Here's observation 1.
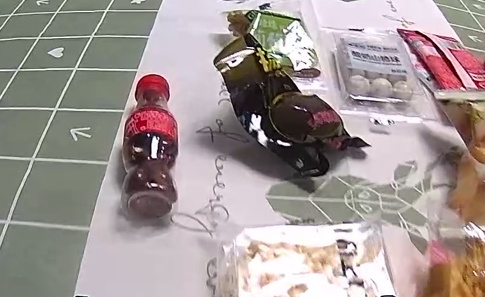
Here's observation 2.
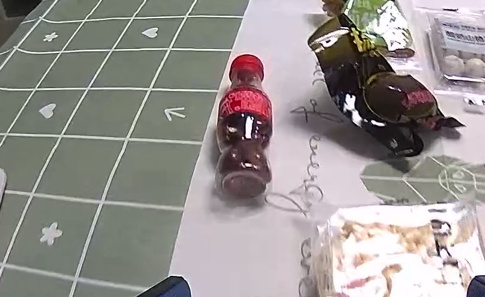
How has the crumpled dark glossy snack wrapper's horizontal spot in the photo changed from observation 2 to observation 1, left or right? left
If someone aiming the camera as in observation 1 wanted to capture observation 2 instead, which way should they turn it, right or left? left
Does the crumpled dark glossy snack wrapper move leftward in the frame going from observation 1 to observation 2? no
